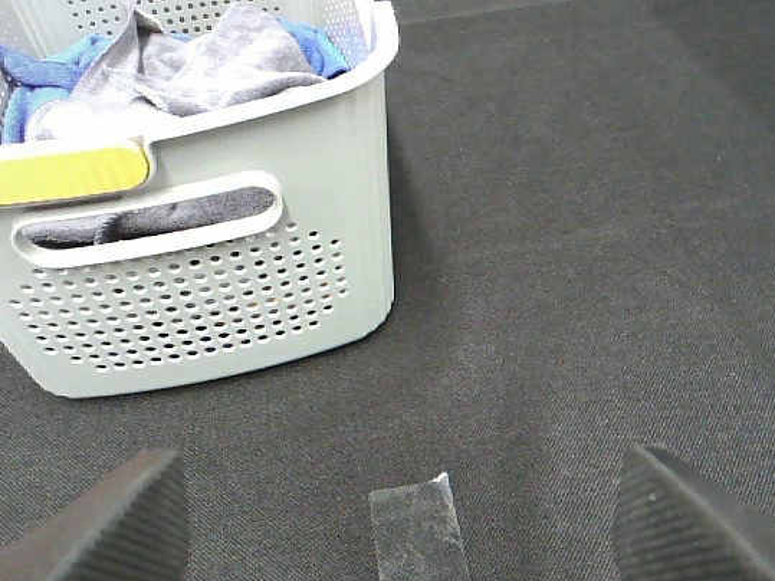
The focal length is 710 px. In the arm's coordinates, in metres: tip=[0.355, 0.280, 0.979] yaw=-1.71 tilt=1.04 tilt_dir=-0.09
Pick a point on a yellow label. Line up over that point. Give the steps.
Yellow label: pixel (43, 174)
Spot straight below the gripper: below the picture
Error right in the picture: about -0.149 m
Error up in the picture: about 0.174 m
Picture right, in the arm's axes = (cos(yaw), sin(yaw)) = (cos(-1.71), sin(-1.71)) = (-0.139, -0.990)
Picture up, in the arm's axes = (-sin(yaw), cos(yaw)) = (0.990, -0.139)
Move = error right * picture right + error up * picture up = -0.149 * (-0.139, -0.990) + 0.174 * (0.990, -0.139) = (0.193, 0.123) m
New position = tip + move = (0.355, 0.280) + (0.193, 0.123) = (0.548, 0.403) m
Distance to move = sqrt(0.193^2 + 0.123^2) = 0.229 m
Lined up to begin with (within 0.02 m)? 0.229 >= 0.02, so no
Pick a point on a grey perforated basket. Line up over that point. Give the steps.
Grey perforated basket: pixel (203, 286)
Spot straight below the gripper: below the picture
Error right in the picture: about -0.112 m
Error up in the picture: about 0.193 m
Picture right, in the arm's axes = (cos(yaw), sin(yaw)) = (cos(-1.71), sin(-1.71)) = (-0.139, -0.990)
Picture up, in the arm's axes = (-sin(yaw), cos(yaw)) = (0.990, -0.139)
Move = error right * picture right + error up * picture up = -0.112 * (-0.139, -0.990) + 0.193 * (0.990, -0.139) = (0.207, 0.084) m
New position = tip + move = (0.355, 0.280) + (0.207, 0.084) = (0.562, 0.364) m
Distance to move = sqrt(0.207^2 + 0.084^2) = 0.223 m
Lined up to begin with (within 0.02 m)? 0.223 >= 0.02, so no
